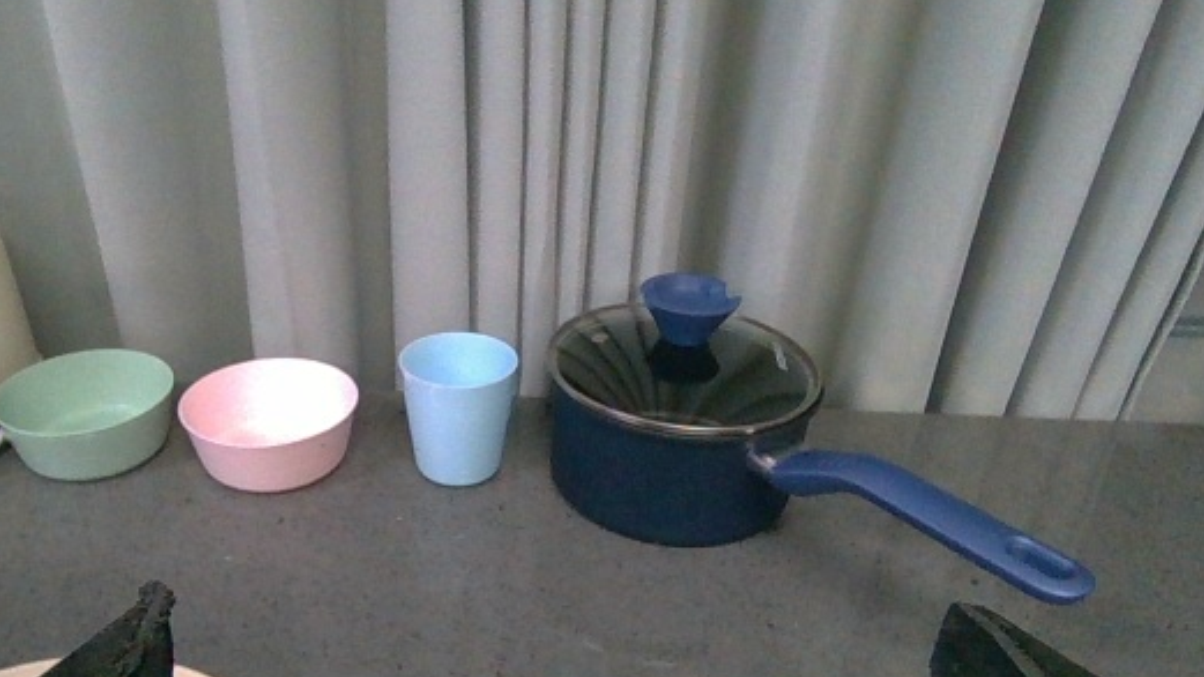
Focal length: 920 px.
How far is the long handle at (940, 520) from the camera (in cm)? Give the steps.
Actual size ≈ 15.6 cm
Opposite edges: (787, 455), (1093, 585)
Apparent size = sqrt((1093 - 787)^2 + (585 - 455)^2) = 332 px
Depth = focal length * actual size / apparent size = 920 * 15.6 / 332 = 43.2 cm
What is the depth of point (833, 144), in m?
0.60
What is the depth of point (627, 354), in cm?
58.1
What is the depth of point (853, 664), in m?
0.47
